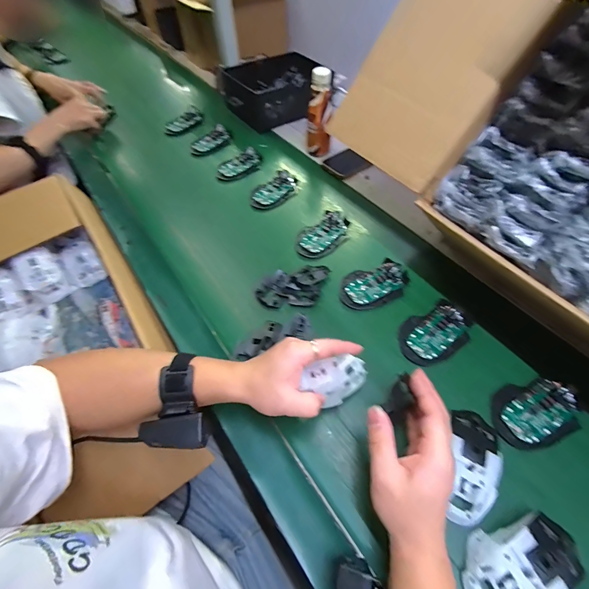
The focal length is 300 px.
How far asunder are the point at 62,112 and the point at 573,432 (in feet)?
3.672

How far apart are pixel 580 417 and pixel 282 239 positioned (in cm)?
63.5

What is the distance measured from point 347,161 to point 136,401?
61.4cm

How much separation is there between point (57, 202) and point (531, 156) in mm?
835

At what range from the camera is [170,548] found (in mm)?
307

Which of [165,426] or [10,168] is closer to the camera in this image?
[165,426]

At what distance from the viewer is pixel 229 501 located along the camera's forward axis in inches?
19.15

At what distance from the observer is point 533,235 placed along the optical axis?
0.366 m

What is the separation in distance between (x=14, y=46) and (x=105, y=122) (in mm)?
733

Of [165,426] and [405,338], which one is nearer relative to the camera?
[165,426]

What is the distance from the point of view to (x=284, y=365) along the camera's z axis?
334mm

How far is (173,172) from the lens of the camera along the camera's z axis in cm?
73.7

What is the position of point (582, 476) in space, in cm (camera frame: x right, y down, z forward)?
(33.3, 21.0, 34.9)

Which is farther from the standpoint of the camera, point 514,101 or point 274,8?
point 274,8

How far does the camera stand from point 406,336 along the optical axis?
1.444ft

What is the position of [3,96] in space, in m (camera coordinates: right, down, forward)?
(-0.656, -0.447, 0.680)

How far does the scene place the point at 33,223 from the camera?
65.6 cm

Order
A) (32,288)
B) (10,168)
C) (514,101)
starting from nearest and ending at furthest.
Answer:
(514,101)
(32,288)
(10,168)

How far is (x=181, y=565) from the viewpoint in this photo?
30.5 cm

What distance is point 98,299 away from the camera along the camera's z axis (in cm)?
53.4

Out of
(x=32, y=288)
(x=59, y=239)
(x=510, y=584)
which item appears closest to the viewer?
(x=510, y=584)

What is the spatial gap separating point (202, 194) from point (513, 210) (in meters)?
0.653

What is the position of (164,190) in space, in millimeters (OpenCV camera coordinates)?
(-318, -253, 737)
